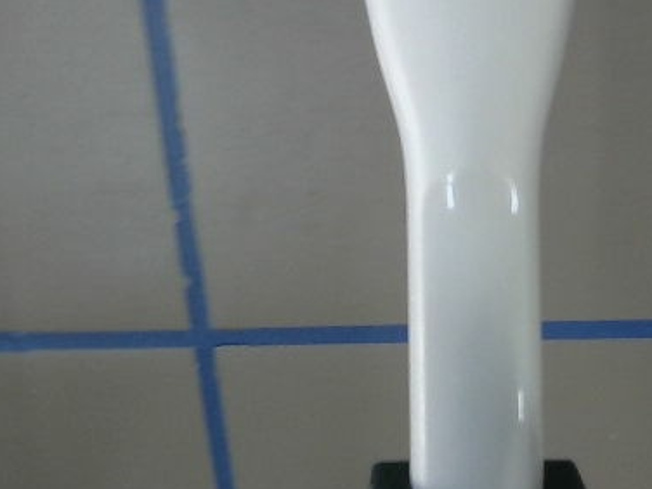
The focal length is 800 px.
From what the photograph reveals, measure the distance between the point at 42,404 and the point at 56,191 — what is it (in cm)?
11.7

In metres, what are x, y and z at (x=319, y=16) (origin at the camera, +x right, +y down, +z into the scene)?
(-0.002, -0.091, 0.318)

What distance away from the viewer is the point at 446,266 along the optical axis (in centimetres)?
13.1

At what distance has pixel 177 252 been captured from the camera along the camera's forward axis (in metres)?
0.372

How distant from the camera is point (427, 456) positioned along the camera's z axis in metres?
0.135

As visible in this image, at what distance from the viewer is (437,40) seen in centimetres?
12.8

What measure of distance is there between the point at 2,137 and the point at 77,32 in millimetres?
60

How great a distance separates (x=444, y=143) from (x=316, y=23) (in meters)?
0.203

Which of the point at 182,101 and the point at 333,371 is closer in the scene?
the point at 182,101

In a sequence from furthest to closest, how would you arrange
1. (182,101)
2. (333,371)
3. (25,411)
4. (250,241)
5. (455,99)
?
(25,411) > (333,371) > (250,241) > (182,101) > (455,99)

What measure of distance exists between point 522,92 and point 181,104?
23.4 centimetres

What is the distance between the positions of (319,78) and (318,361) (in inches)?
5.42

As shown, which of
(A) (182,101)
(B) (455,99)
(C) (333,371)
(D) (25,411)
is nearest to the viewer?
(B) (455,99)

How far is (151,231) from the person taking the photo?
0.369 m

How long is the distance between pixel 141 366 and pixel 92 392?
30 mm

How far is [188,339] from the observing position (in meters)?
0.392

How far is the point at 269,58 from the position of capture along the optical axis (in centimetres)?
32.8

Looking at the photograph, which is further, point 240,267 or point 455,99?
point 240,267

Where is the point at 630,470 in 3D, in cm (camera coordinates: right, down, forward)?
(15.3, 11.5, 39.4)

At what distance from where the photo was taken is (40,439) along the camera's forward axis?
42.9cm

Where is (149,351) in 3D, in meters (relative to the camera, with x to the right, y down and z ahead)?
(-0.083, 0.051, 0.397)

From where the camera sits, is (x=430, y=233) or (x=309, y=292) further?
(x=309, y=292)

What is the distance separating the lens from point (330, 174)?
346 mm
